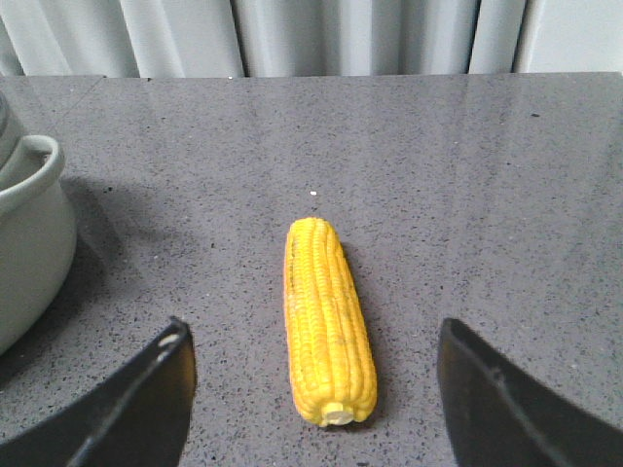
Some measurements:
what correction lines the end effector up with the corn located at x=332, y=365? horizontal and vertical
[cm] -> right: 1.1cm, then down: 9.5cm
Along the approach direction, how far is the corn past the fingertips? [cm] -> 12.0cm
